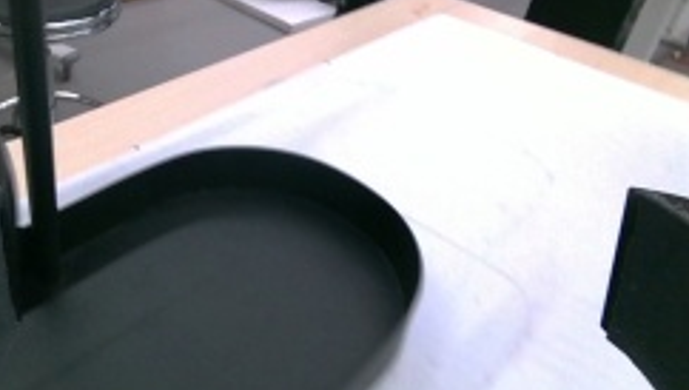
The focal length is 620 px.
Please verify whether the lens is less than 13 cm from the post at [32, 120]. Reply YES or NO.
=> NO
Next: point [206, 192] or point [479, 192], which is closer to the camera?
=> Point [206, 192]
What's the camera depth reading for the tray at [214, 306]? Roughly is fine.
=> Around 29 cm
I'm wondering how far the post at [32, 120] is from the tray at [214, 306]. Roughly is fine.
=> Around 12 cm
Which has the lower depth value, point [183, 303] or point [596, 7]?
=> Point [183, 303]
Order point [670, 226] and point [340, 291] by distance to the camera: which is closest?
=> Point [670, 226]
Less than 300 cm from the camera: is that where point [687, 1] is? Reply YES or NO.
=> YES
